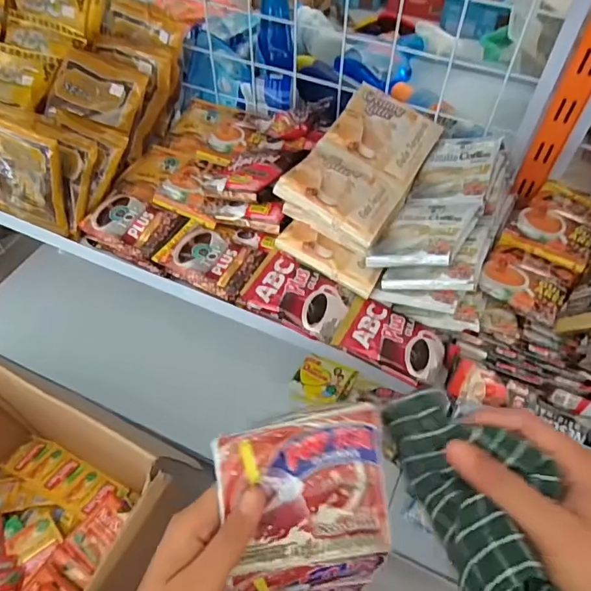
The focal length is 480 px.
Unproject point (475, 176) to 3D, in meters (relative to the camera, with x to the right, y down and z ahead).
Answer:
(0.189, -0.125, 0.510)

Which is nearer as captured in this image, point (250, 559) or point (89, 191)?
point (250, 559)

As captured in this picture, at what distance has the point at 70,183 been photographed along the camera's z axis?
536 mm

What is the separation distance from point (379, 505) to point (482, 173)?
373 millimetres

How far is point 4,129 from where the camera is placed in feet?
1.659

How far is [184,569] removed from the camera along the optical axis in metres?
0.255

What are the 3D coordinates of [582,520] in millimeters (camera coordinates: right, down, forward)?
(142, 111, 239)

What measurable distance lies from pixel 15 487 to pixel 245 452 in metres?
0.713

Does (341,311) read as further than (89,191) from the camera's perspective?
No

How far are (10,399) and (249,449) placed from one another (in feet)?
1.978

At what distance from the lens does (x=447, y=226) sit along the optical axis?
47.0 cm

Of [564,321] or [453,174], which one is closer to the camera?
[564,321]

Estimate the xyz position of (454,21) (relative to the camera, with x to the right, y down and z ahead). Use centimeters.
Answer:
(58.1, -100.4, 177.2)

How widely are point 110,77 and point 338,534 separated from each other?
1.918ft

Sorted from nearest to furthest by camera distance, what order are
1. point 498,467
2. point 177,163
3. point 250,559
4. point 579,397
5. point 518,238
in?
point 498,467, point 250,559, point 579,397, point 518,238, point 177,163

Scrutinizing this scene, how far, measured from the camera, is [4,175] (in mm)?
538

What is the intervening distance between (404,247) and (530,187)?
195mm

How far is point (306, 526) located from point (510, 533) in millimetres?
111

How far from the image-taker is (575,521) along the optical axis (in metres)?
0.238

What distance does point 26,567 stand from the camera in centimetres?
70.4

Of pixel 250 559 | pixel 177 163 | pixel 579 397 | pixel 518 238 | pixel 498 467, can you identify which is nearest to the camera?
pixel 498 467

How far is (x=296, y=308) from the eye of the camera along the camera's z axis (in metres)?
0.473

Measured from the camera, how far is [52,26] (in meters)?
0.638
